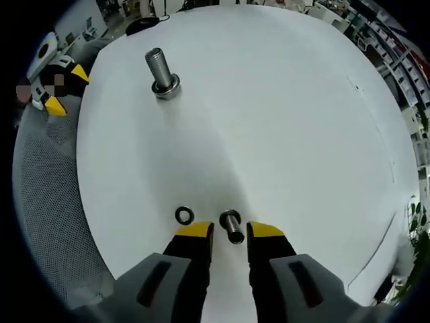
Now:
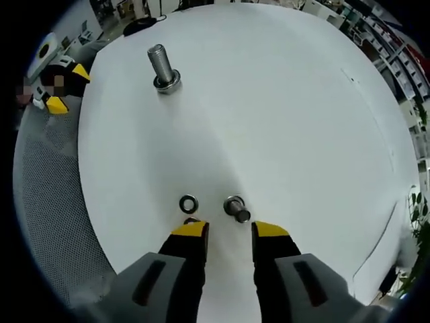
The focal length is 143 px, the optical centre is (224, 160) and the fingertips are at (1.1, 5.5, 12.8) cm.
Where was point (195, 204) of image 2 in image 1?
[191, 215]
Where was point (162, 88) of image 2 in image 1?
[161, 93]
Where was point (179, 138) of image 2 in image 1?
[177, 146]
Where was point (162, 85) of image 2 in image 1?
[160, 91]
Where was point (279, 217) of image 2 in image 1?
[278, 218]
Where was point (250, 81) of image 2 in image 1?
[253, 87]
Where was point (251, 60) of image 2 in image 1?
[255, 64]
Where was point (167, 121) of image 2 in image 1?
[166, 127]
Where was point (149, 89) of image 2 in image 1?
[148, 93]
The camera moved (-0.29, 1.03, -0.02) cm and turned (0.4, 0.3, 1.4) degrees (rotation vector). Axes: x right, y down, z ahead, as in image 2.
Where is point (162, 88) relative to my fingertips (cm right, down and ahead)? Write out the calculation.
Match in image 1: (161, 93)
Lens distortion: too large to triangulate
Depth by eye ≈ 14.9 cm
Right of the camera ≈ -7.7 cm
Down from the camera ≈ -9.0 cm
From the fingertips = (right, down, depth) - fingertips = (-7.7, -9.0, 14.9) - (1.1, 5.5, 12.8) = (-8.8, -14.5, 2.1) cm
If I closed now, would that point be between the fingertips? no
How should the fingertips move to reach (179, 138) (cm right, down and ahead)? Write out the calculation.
Match in image 1: (177, 146)
Lens distortion: small
With the camera's turn undone = (177, 146) rotated by (-0.4, -0.3, -1.4) degrees = (176, 148)
Parallax in y = 148 - 138 = 10 px
Pixels from centre = 148 - 160 = -12 px
Depth = (focal length · move down - pixels from centre · move ahead) / parallax = (143 · 1.03 - (-12) · (-0.02)) / 10 = (147.29 - 0.24) / 10 = 147.05 / 10 = 14.7 cm
Right of the camera ≈ -4.9 cm
Down from the camera ≈ -2.4 cm
From the fingertips = (right, down, depth) - fingertips = (-4.9, -2.4, 14.7) - (1.1, 5.5, 12.8) = (-6.0, -7.9, 1.9) cm
If I closed now, would that point be between the fingertips? no
